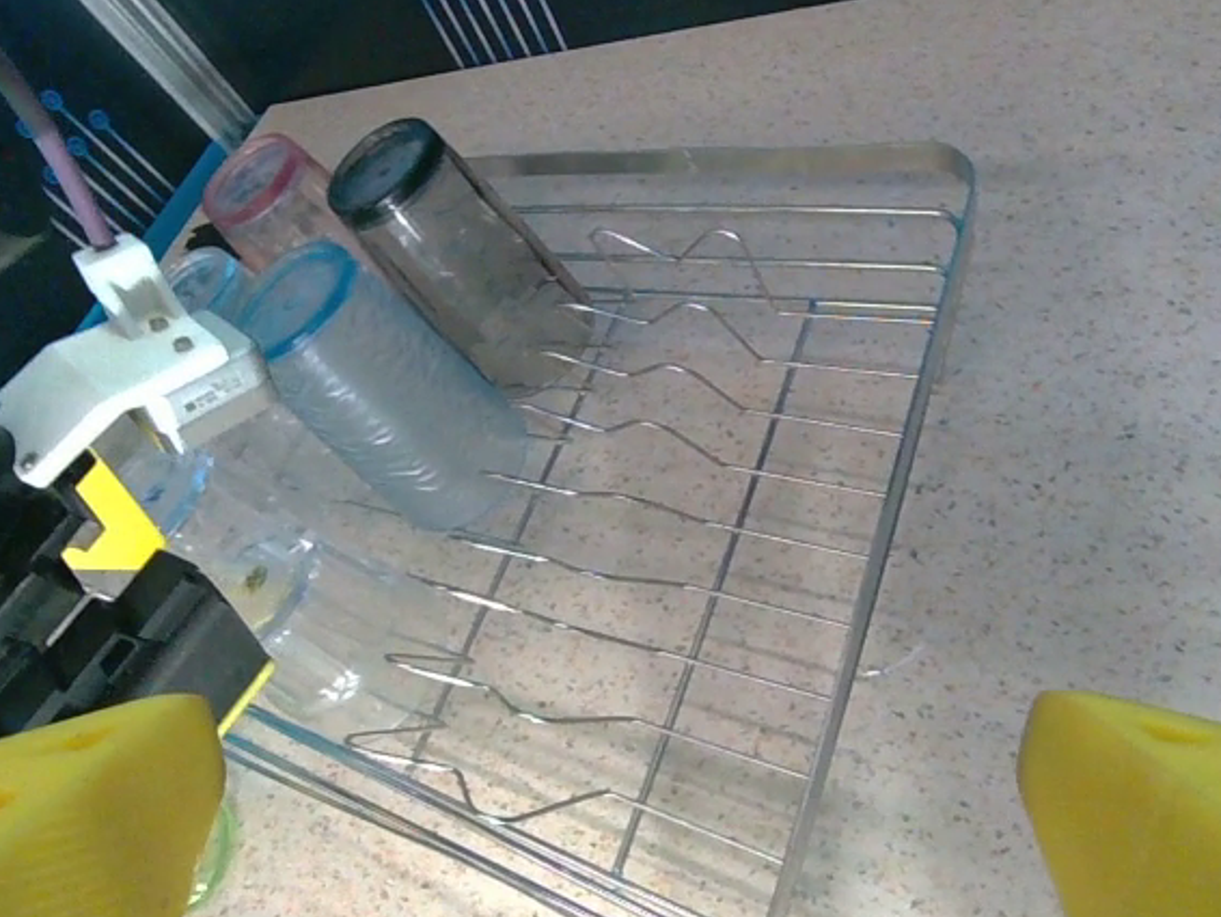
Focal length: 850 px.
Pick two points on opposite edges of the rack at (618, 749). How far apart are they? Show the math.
Actual span ~ 41.7 cm
Opposite edges: (499, 879), (809, 150)
Span in the image = sqrt((809 - 499)**2 + (879 - 150)**2) = 792 px
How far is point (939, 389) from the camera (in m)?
0.399
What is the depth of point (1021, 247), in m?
0.424
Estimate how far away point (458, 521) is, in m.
0.430
